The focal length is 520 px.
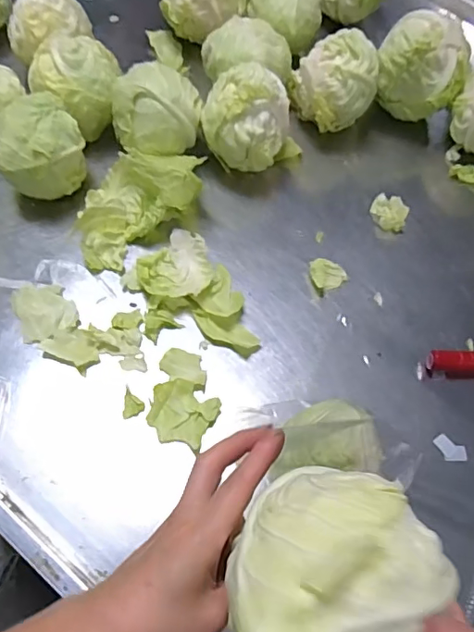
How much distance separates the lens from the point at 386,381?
2.048ft

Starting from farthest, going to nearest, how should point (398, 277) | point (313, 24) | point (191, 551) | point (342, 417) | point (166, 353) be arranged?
point (313, 24), point (398, 277), point (166, 353), point (342, 417), point (191, 551)

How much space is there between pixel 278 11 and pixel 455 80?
0.855ft

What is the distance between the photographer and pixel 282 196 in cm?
75.4

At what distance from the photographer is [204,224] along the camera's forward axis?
736 mm

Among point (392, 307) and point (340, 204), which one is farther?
point (340, 204)

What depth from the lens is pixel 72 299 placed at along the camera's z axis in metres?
0.654

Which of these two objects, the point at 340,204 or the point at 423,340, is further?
the point at 340,204

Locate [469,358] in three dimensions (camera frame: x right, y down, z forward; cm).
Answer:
(27.1, 5.2, 61.0)

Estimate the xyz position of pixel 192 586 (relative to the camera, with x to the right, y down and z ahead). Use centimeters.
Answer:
(-2.4, 14.3, 25.6)

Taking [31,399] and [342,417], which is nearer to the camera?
[342,417]

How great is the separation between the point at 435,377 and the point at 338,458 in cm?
23.0

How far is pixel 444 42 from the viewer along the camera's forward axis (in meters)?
0.737

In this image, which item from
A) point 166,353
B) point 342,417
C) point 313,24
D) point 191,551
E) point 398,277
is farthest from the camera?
point 313,24

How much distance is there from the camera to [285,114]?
2.328 feet

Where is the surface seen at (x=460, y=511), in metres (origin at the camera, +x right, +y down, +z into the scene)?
(0.247, 0.216, 0.552)

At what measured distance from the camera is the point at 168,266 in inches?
26.28

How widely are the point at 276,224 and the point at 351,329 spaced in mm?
180

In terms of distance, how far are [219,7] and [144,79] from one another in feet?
0.742

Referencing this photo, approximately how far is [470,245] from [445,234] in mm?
37

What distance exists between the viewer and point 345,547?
0.695 ft

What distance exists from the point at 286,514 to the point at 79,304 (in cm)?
47.8

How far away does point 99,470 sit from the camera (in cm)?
55.0
